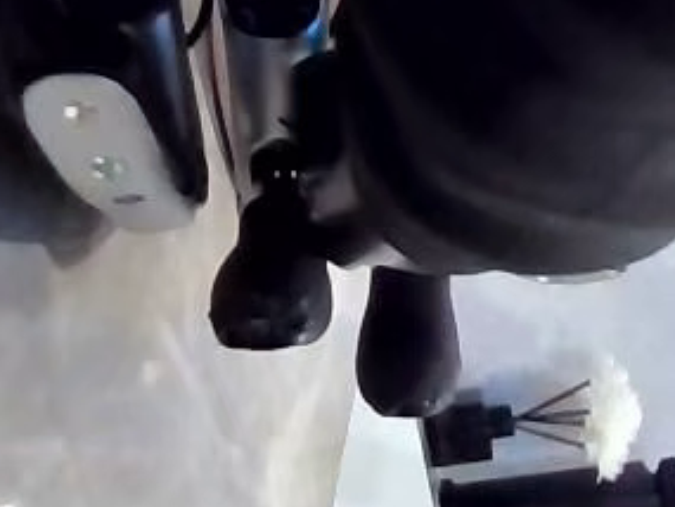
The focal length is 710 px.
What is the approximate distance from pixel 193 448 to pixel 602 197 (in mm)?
85

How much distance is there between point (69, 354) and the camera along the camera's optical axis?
0.328 feet

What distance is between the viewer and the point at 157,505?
112 millimetres

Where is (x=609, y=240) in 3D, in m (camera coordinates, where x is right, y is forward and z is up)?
(0.028, 0.073, 0.001)

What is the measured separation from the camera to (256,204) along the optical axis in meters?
0.109

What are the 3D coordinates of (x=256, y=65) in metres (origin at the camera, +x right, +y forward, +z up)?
(-0.011, 0.103, 0.026)

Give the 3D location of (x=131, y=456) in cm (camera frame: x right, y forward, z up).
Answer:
(-3.0, 10.8, -3.0)

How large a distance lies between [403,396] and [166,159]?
0.164ft

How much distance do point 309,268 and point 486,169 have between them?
0.043 m

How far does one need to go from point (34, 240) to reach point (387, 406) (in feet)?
0.187

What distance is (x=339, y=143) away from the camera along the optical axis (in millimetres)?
90

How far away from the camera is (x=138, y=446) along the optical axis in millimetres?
110

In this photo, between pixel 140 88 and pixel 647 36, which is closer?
pixel 647 36

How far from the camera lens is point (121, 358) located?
11.0cm

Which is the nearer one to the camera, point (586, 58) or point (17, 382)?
point (586, 58)

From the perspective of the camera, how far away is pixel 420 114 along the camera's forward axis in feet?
0.216

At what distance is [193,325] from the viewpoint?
129 mm

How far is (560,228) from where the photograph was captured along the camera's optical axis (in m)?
0.071

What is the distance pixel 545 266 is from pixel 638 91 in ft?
0.084

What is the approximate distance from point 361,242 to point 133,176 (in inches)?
1.33

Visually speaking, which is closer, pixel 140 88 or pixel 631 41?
pixel 631 41
